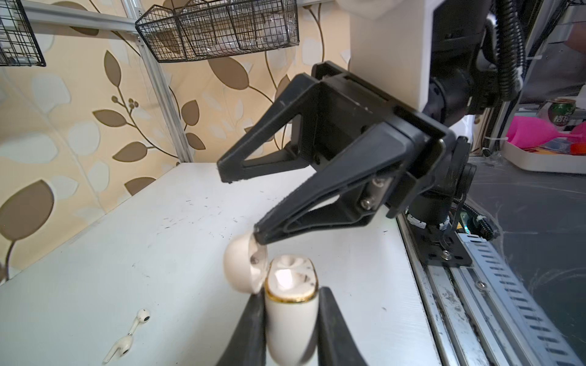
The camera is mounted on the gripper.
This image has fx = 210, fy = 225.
Would the table @ (127, 237) be farther from the viewpoint than the lid @ (239, 269)? Yes
camera to the surface at (121, 239) distance pls
Roughly is fine. Say it as you would aloud. Four hundred forty millimetres
What's the distance from my viewpoint to the white case @ (291, 319)? Roughly is fine. Say it as you would aloud. Seventy-two millimetres
Quick check: how far is the surface at (121, 239) from the white case @ (291, 319)? Roughly is fine. Say it as you would aloud. Five hundred twenty-six millimetres
For this image, determine the depth of the surface at (89, 95). Roughly is fine. Say it as you would aloud. Five hundred twenty millimetres
Given the surface at (133, 331) and the surface at (321, 342), return the one closer to the camera. The surface at (321, 342)
Which is nearer in depth, the surface at (305, 192) or the surface at (103, 37)? The surface at (305, 192)
How far into the scene is the surface at (260, 124), counting from the camera? Roughly is fine. Say it as you would aloud. One hundred twenty-three millimetres
